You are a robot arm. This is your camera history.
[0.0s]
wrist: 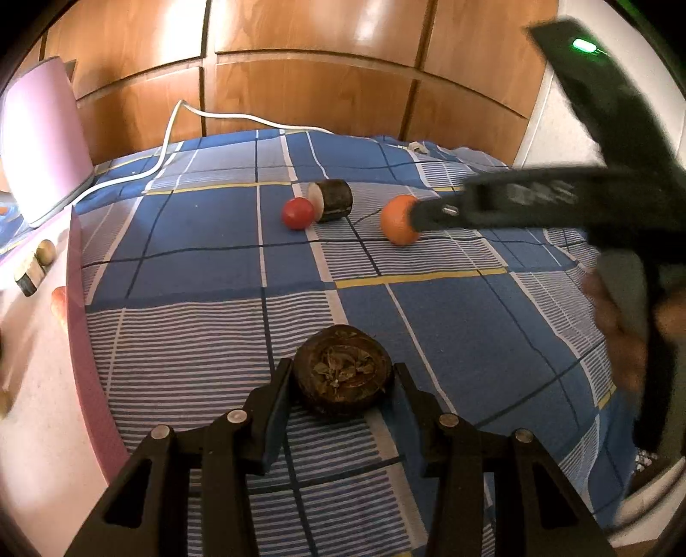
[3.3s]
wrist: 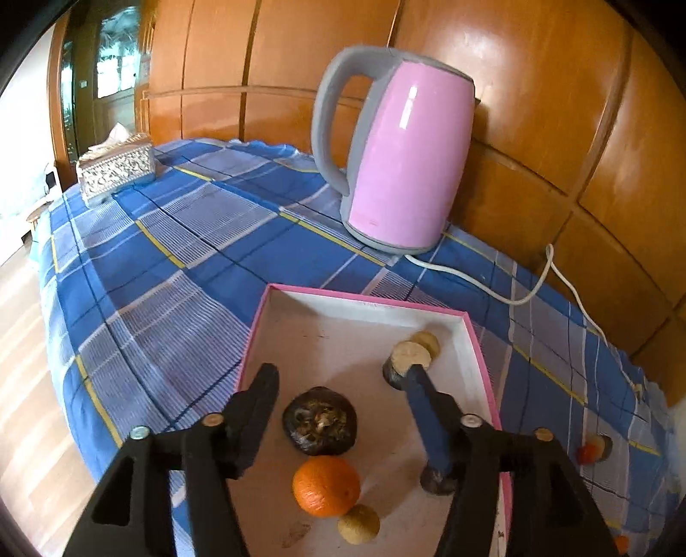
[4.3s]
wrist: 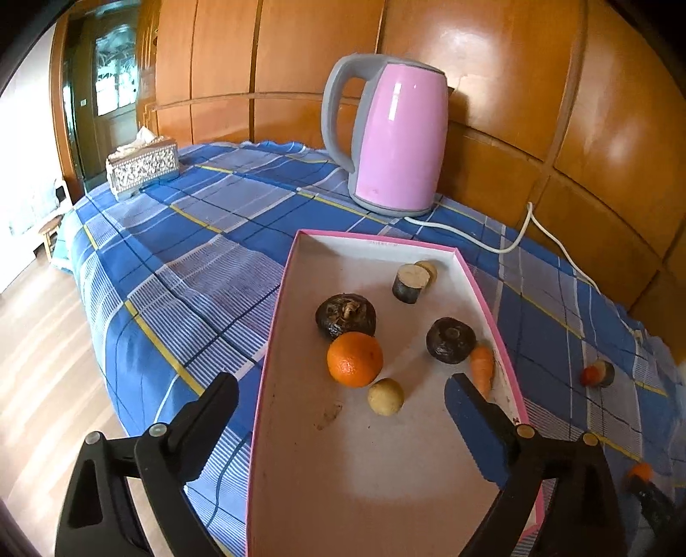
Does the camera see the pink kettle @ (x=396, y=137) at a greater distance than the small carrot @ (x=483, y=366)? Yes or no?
yes
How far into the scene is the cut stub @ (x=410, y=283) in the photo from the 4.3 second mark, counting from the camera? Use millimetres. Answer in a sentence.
Relative to the camera, the cut stub @ (x=410, y=283) in the photo from the 4.3 second mark sits at a depth of 241 mm.
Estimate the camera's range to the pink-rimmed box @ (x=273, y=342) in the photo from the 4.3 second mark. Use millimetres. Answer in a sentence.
The scene depth at the pink-rimmed box @ (x=273, y=342) in the photo from the 4.3 second mark is 183 mm.
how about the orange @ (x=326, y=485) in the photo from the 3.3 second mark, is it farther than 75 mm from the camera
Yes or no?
yes
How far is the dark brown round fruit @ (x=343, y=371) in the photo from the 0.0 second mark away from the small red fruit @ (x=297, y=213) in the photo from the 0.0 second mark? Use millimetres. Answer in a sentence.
The estimated distance from the small red fruit @ (x=297, y=213) in the photo from the 0.0 second mark to the dark brown round fruit @ (x=343, y=371) in the photo from the 0.0 second mark is 132 mm.
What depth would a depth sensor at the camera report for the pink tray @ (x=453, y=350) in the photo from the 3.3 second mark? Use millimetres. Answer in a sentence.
Judging by eye, the pink tray @ (x=453, y=350) in the photo from the 3.3 second mark is 230 mm from the camera.
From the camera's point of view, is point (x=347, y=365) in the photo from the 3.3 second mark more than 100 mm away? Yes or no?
yes
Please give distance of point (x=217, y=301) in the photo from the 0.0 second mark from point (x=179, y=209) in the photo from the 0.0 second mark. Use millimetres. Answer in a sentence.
The distance from point (x=217, y=301) in the photo from the 0.0 second mark to point (x=179, y=209) in the photo from the 0.0 second mark is 125 mm.
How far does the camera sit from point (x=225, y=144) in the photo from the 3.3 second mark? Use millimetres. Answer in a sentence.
The distance between the lens and point (x=225, y=144) in the photo from the 3.3 second mark is 554 mm.
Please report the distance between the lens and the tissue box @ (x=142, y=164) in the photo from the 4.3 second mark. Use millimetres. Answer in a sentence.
The scene depth at the tissue box @ (x=142, y=164) in the photo from the 4.3 second mark is 375 mm.
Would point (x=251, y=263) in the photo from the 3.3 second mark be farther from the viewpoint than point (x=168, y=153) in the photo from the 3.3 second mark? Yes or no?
no
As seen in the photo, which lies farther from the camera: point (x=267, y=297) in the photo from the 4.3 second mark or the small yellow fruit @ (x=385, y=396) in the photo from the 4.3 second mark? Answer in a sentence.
Between the small yellow fruit @ (x=385, y=396) in the photo from the 4.3 second mark and point (x=267, y=297) in the photo from the 4.3 second mark, the one that lies farther from the camera is point (x=267, y=297) in the photo from the 4.3 second mark.
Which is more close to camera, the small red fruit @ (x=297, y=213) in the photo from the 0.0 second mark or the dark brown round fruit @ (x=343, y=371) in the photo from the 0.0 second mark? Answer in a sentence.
Between the dark brown round fruit @ (x=343, y=371) in the photo from the 0.0 second mark and the small red fruit @ (x=297, y=213) in the photo from the 0.0 second mark, the nearer to the camera turns out to be the dark brown round fruit.
